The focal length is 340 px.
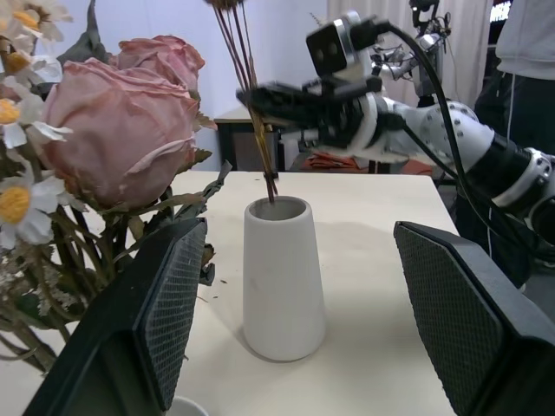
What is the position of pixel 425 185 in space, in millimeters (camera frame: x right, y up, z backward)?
(345, 54, -792)

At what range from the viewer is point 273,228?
0.281 m

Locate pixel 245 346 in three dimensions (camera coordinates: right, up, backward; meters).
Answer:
(-0.032, -0.142, -0.352)

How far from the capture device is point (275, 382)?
313 mm

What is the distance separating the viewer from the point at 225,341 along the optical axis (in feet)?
1.177

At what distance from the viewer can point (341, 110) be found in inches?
11.79

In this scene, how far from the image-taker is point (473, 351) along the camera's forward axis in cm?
6.4

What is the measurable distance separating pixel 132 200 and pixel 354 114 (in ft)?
0.832

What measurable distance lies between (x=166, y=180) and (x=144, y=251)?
0.026m

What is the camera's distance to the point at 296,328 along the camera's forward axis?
1.040 feet

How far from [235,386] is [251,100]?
0.253 meters

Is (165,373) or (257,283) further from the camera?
(257,283)

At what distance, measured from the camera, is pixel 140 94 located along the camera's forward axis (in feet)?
0.339

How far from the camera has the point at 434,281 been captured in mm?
79

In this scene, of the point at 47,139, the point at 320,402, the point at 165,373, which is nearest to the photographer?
the point at 165,373

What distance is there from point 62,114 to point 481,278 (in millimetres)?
113

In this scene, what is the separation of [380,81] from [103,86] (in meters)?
0.236

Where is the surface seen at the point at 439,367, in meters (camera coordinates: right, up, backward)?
(0.036, -0.035, -0.074)

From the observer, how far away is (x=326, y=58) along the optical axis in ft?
1.001

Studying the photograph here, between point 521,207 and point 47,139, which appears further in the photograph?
point 521,207

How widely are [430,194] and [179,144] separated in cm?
72.2

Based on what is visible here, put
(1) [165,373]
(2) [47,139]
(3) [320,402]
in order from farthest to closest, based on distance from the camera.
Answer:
(3) [320,402] → (2) [47,139] → (1) [165,373]

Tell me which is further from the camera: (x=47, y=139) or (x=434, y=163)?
(x=434, y=163)
